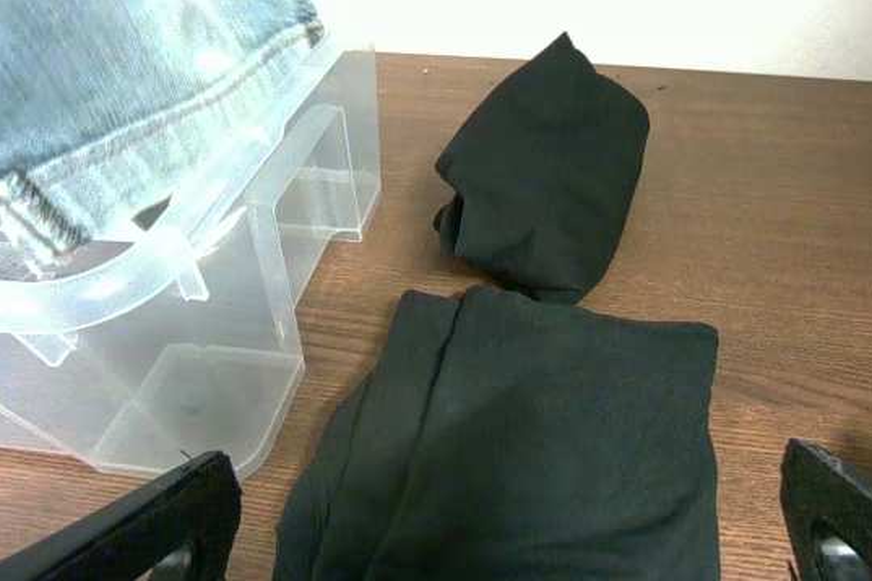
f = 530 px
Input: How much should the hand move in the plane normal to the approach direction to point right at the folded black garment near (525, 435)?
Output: Right: 0.016 m / down: 0.082 m.
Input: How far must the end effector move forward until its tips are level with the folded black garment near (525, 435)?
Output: 0.109 m.
